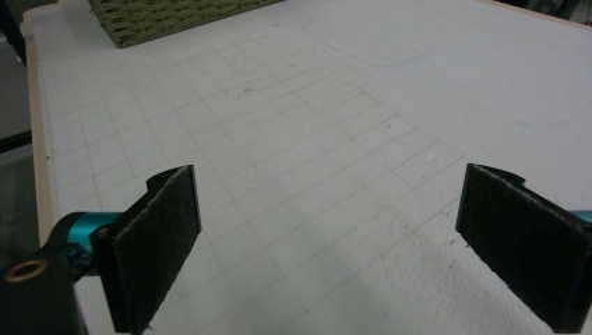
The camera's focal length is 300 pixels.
| pixel (560, 115) depth from viewpoint | 23 centimeters |
| pixel (514, 211) depth from viewpoint | 8 centimeters |
| pixel (218, 186) depth from viewpoint | 20 centimeters |
